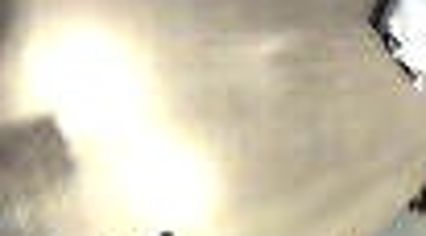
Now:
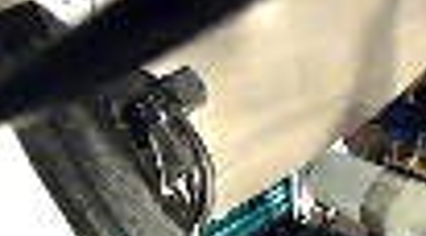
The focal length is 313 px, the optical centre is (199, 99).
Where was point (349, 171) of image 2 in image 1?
[415, 231]
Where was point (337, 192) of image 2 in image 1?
out of view
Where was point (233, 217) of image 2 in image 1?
out of view
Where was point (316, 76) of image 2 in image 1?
[405, 123]
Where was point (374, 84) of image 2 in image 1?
out of view
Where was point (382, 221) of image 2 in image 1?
out of view
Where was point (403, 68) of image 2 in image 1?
out of view
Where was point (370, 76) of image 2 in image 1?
out of view
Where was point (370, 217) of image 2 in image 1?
out of view
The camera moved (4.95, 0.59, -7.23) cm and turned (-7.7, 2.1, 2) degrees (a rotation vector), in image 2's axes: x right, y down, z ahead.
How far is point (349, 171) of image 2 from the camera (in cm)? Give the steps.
Match in image 1: (415, 231)
Lens distortion: too large to triangulate
Depth by eye ≈ 44.8 cm
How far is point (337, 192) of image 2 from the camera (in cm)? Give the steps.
Match in image 1: out of view, so can't triangulate
Depth by eye ≈ 44.7 cm
